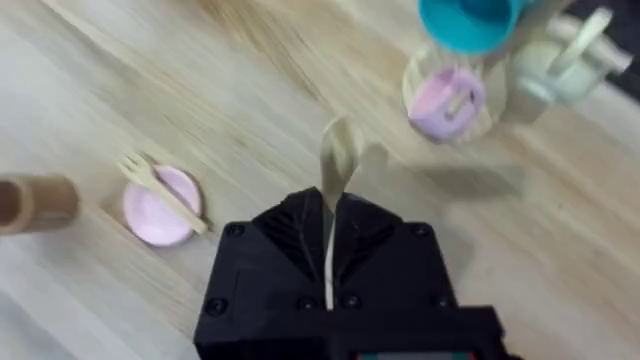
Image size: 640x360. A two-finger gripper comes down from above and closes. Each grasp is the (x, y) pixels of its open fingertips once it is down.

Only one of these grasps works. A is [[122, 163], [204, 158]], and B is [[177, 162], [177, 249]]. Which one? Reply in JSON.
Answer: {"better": "B", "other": "slips"}

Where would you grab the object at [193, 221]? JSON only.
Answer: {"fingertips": [[123, 208], [203, 183]]}

